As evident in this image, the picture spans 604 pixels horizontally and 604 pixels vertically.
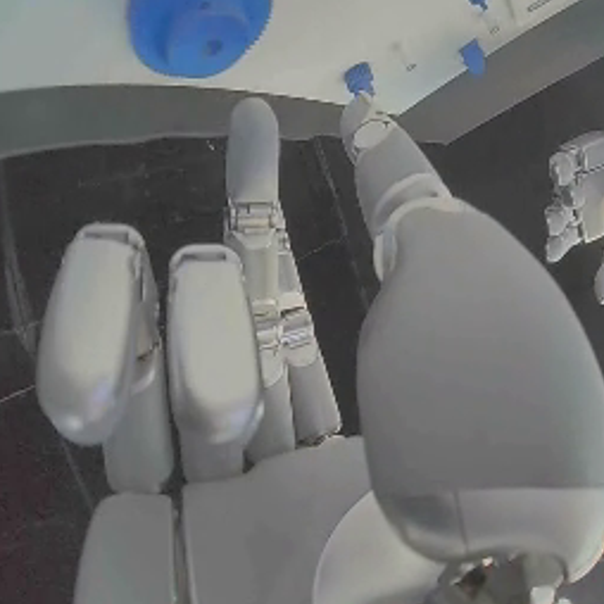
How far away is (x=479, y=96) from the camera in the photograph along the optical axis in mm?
406

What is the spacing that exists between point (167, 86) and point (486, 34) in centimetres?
27.1

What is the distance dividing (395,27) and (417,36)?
0.032m

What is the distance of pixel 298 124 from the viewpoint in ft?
0.900

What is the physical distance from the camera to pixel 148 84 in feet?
0.476

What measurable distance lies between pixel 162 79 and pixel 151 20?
60 mm

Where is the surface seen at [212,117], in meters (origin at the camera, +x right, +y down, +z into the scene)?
(-0.066, -0.102, 0.208)

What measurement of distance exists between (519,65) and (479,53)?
7.30 inches

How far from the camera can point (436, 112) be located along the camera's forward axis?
408 mm

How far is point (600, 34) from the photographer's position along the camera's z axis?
0.268 meters

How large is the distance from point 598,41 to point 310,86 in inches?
20.14

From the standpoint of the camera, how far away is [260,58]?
0.164m

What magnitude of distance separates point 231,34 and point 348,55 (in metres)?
0.122

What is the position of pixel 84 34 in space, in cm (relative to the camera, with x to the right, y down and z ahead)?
(-9.2, -8.2, 9.6)

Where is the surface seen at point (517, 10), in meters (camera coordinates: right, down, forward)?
(0.169, -0.186, 0.173)

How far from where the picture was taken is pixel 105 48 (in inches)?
4.26

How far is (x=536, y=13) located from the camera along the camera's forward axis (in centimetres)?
18.1

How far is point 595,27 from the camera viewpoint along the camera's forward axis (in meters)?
0.242
